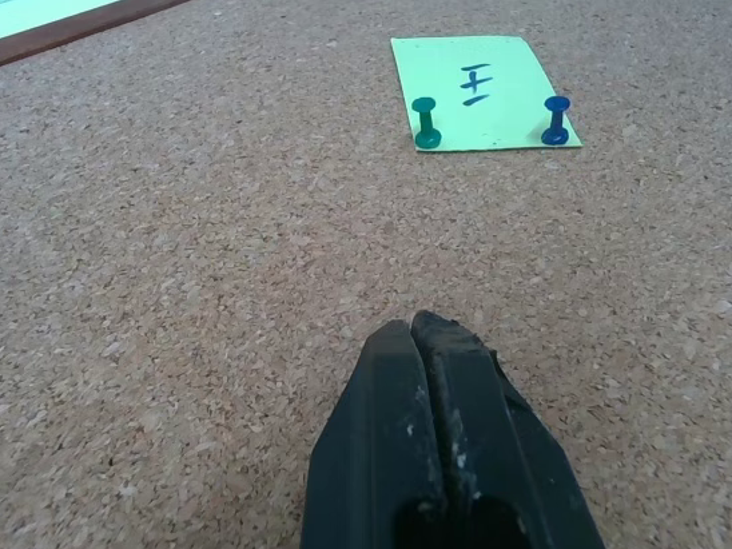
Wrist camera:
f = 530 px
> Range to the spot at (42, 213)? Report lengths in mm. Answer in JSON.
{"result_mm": 140}
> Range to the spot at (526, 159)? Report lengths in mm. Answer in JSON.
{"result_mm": 154}
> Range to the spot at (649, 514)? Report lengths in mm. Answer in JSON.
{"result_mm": 86}
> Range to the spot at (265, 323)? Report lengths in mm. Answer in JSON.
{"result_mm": 115}
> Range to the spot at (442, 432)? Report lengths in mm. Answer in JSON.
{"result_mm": 67}
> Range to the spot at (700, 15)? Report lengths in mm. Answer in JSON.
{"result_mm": 221}
